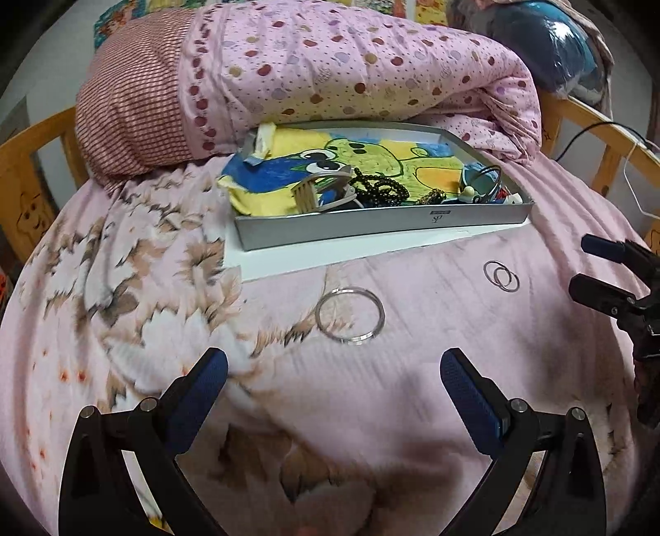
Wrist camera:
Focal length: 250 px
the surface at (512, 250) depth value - 0.217 m
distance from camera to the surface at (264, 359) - 0.143 m
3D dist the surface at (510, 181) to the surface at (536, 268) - 0.148 m
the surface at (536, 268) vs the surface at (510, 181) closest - the surface at (536, 268)
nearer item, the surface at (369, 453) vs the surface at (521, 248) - the surface at (369, 453)
